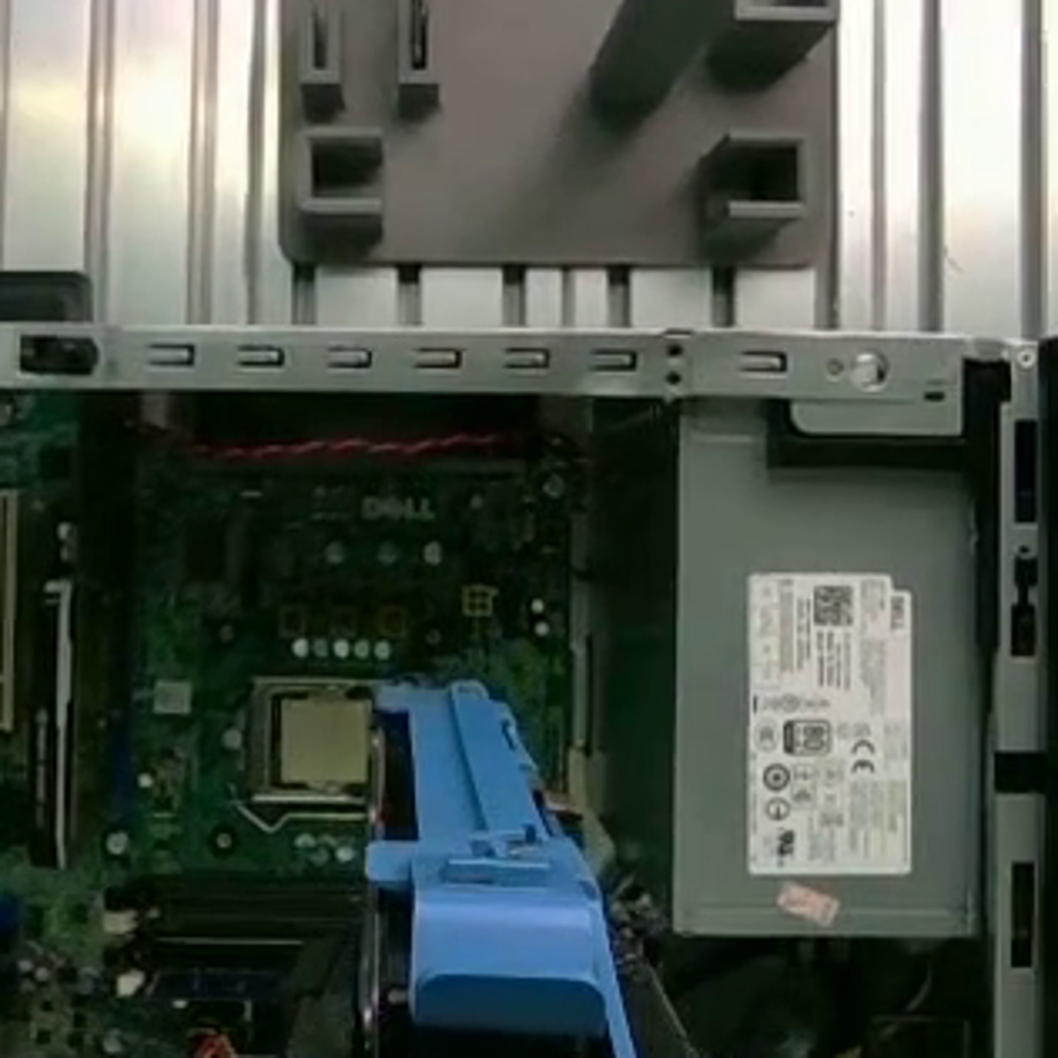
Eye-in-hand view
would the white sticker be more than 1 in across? yes
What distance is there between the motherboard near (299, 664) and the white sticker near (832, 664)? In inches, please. 7.9
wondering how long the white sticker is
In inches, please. 3.1
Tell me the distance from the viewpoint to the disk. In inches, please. 5.5
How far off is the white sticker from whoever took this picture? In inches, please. 13.5
